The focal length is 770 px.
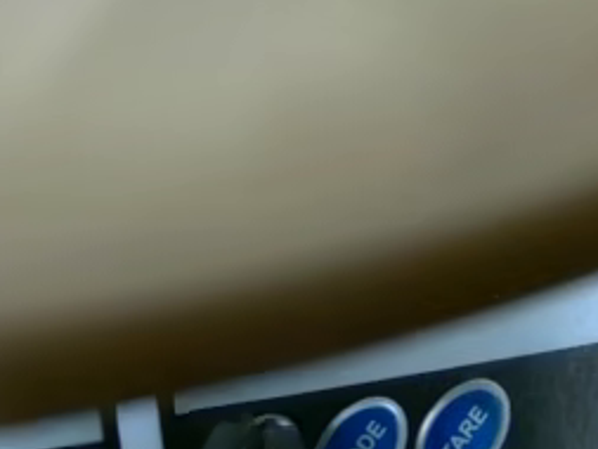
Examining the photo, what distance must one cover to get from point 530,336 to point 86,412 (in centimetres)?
6.0

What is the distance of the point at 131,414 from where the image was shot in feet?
0.319

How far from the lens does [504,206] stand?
0.404 ft

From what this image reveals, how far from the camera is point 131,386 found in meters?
0.099

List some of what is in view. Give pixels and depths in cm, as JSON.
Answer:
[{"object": "scale", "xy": [514, 320], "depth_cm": 10.6}]

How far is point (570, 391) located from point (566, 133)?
0.042 meters

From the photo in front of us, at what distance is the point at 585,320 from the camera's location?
0.354ft

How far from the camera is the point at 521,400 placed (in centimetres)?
10.6

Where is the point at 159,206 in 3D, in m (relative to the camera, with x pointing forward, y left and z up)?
(0.106, 0.020, 0.003)

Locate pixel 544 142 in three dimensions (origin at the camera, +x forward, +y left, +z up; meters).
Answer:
(0.125, -0.040, 0.013)

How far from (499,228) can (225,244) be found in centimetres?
4.4

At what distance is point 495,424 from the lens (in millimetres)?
106

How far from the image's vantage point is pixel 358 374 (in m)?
0.102

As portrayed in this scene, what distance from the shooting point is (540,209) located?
0.125 metres
